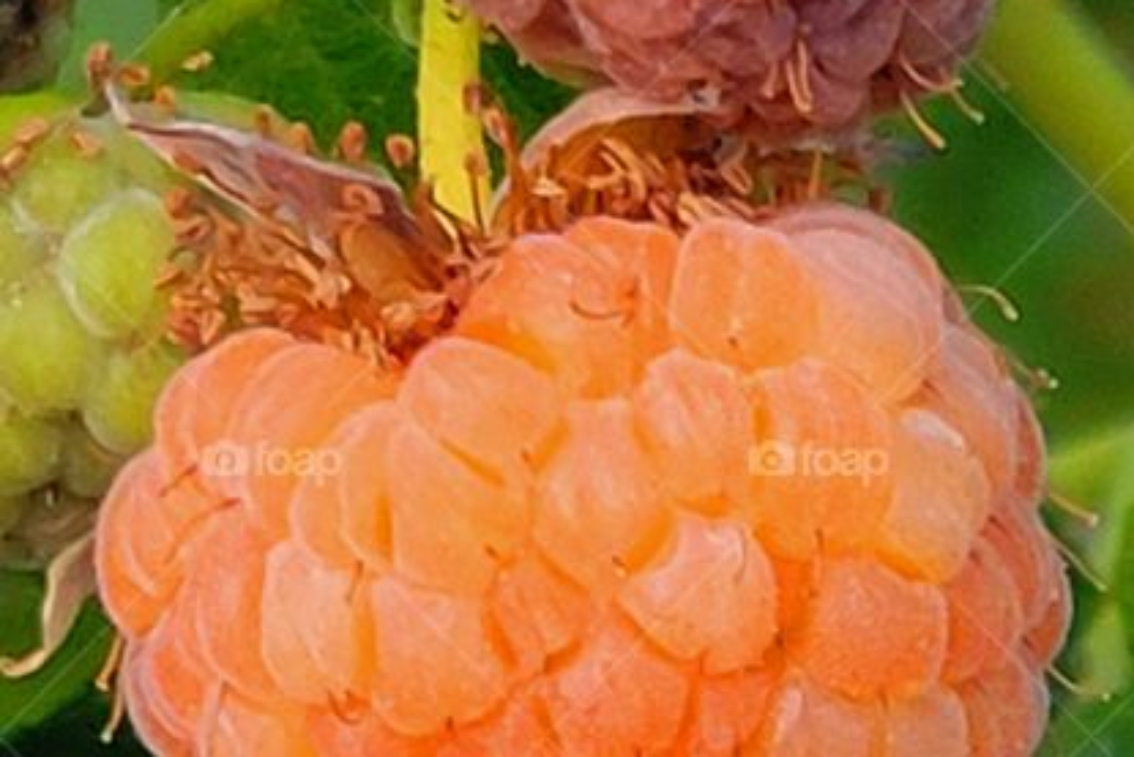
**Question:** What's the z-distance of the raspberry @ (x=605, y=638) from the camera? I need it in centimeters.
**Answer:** 12.2 centimeters

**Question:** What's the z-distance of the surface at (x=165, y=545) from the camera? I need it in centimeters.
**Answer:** 12.6 centimeters

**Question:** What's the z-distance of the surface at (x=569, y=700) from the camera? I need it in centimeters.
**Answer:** 12.2 centimeters

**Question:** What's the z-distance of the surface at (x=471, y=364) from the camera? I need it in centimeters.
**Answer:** 12.4 centimeters

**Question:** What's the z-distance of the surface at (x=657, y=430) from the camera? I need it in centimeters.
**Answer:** 12.2 centimeters

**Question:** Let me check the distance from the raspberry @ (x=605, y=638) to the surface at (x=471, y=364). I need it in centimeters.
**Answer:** 0.7 centimeters

